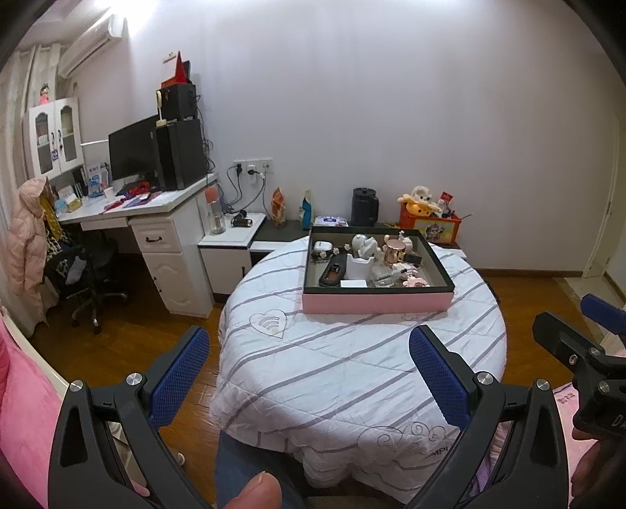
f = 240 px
Taking depth into account, what's the distance between the spot at (374, 172) and the spot at (169, 275) in centimeters?
128.2
Depth reading at the spot at (169, 275) in centimeters?
115.7
Give an estimate of the distance between the spot at (192, 198) and the spot at (484, 375). Use centimeters.
131.2
What is the depth value of the spot at (422, 222) in centimeters?
116.8
What depth would a depth sensor at the camera report for the spot at (374, 172) in centimeters?
128.9
Could you estimate how far the spot at (457, 134) is from the camera in centimeters?
108.0
Please tell me the depth of the spot at (192, 198) as seen from the camera. Use centimeters.
113.6
Estimate the true distance between the spot at (422, 222) and the spot at (457, 134). Use centimeters.
60.6
